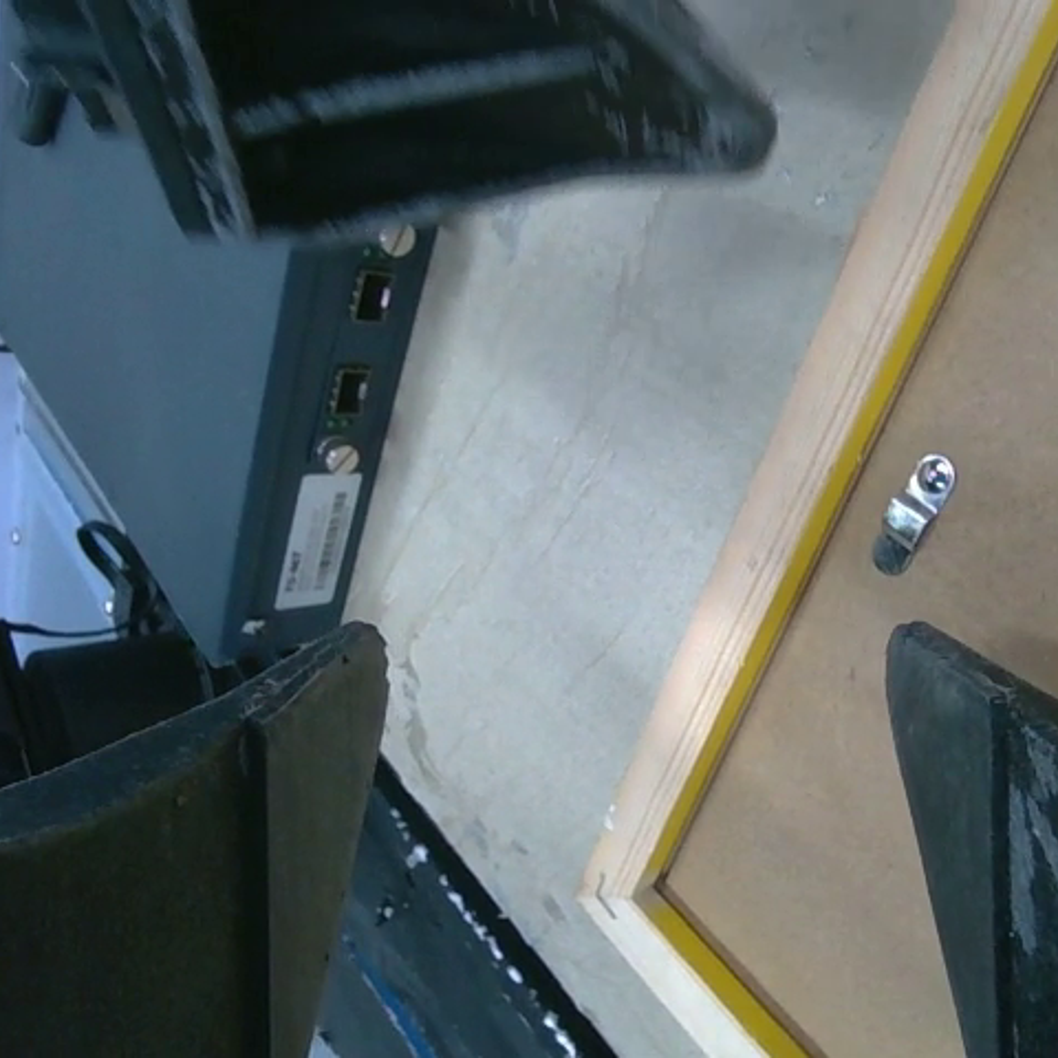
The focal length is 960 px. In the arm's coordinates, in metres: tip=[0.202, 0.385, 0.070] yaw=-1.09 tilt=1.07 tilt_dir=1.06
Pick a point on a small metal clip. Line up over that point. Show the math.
Small metal clip: pixel (911, 516)
Where the gripper would land: (819, 610)
Offset right in the image ≈ 0.019 m
Offset up in the image ≈ 0.019 m
Image right, in the arm's axes = (cos(yaw), sin(yaw)) = (cos(-1.09), sin(-1.09)) = (0.462, -0.887)
Image up, in the arm's axes = (-sin(yaw), cos(yaw)) = (0.887, 0.462)
Move = offset right · image right + offset up · image up = 0.019 · (0.462, -0.887) + 0.019 · (0.887, 0.462) = (0.026, -0.008) m
Target = tip + move = (0.202, 0.385) + (0.026, -0.008) = (0.228, 0.377) m
Length of the move = √(0.026² + (-0.008)²) = 0.027 m
Already lined up (within 0.02 m)? 0.027 ≥ 0.02, so no
